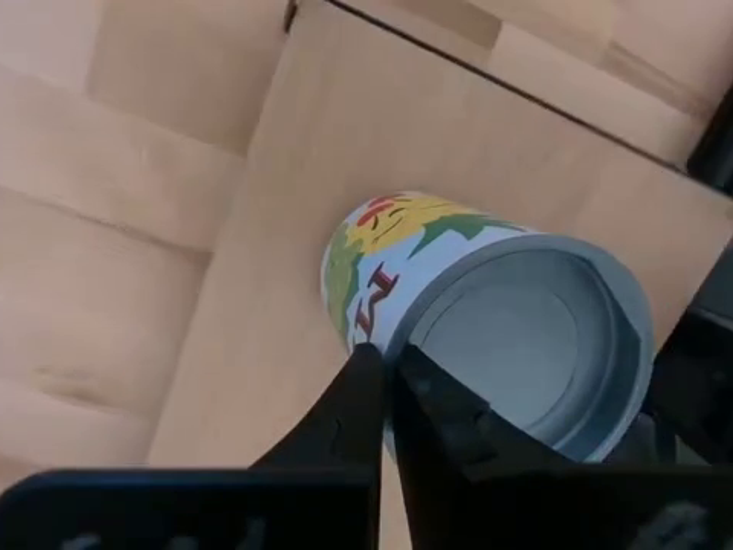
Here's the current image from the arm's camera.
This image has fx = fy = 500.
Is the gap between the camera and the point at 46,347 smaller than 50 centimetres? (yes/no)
yes
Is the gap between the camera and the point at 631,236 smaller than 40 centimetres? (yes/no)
yes
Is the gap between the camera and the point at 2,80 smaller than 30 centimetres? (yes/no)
yes
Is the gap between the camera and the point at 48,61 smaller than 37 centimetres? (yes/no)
yes
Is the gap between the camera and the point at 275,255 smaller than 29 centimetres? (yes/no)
yes
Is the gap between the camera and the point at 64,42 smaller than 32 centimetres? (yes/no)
yes
